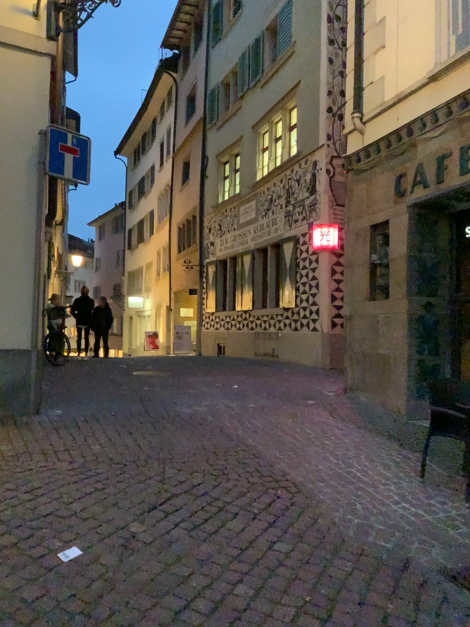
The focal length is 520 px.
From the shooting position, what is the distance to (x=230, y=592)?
7.89 feet

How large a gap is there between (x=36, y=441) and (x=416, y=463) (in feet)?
10.6

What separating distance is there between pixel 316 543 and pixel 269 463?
139 centimetres

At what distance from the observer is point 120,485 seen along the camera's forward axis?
357cm

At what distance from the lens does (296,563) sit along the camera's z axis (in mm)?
2730

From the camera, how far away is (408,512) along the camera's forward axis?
11.5 ft

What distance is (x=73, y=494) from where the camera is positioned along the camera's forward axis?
331 cm

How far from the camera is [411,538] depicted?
10.2 feet

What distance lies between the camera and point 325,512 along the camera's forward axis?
3428 mm

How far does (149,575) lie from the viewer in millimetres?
2475

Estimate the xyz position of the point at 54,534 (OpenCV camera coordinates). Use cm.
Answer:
(-96, 121, 277)

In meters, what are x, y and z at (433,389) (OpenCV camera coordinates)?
(1.56, 0.65, 4.07)

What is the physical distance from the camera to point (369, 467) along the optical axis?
4.31 meters

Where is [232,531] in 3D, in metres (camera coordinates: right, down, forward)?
(-0.01, 1.31, 3.03)
